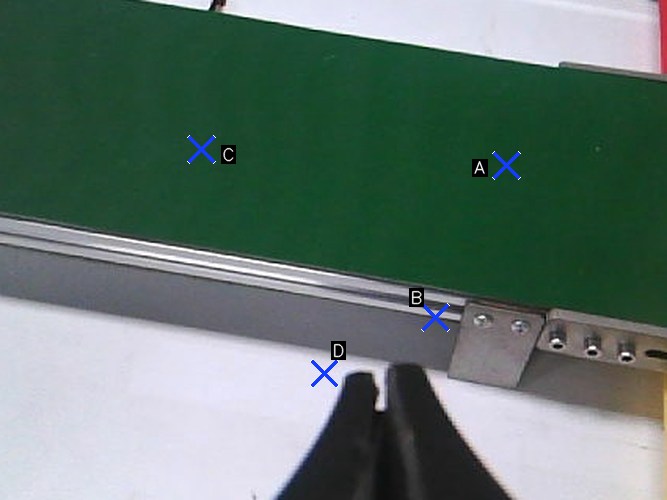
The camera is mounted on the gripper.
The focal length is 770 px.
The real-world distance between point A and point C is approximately 5.6 inches.
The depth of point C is 14.1 inches.
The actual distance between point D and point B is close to 2.8 inches.
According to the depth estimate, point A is 14.0 inches from the camera.
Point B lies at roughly 12.9 inches from the camera.
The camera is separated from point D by 14.7 inches.
